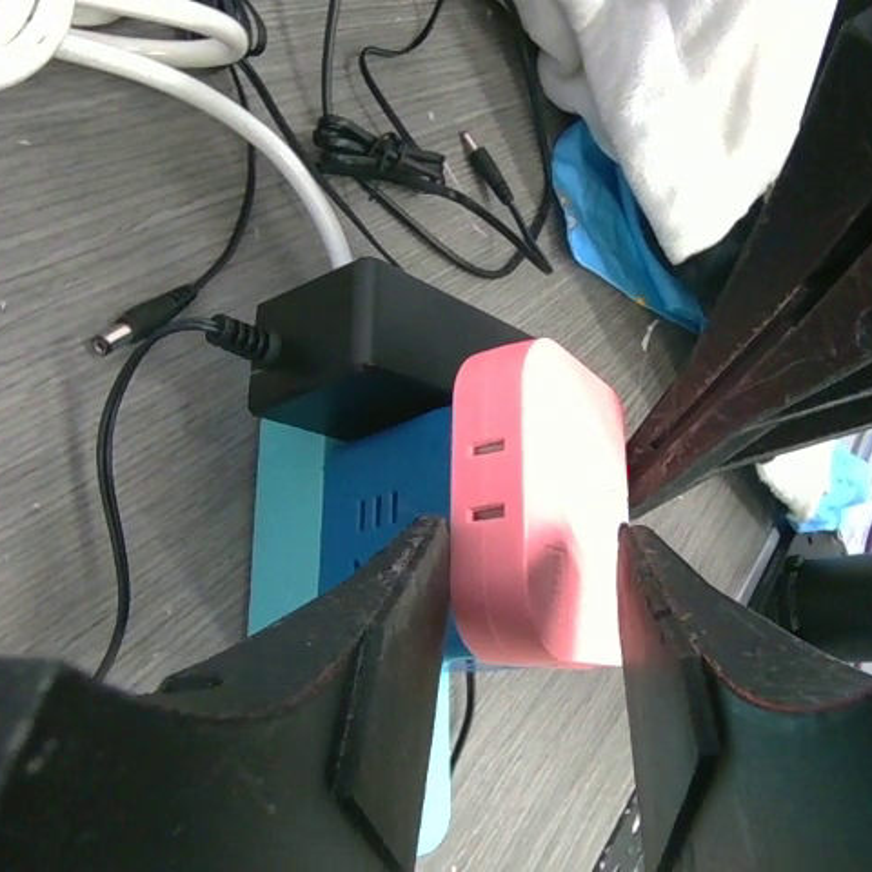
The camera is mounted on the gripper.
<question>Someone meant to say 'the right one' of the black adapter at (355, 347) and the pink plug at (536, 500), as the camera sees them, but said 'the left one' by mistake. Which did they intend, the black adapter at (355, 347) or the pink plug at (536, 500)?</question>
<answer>the pink plug</answer>
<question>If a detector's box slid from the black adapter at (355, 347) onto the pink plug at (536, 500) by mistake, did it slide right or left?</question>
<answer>right</answer>
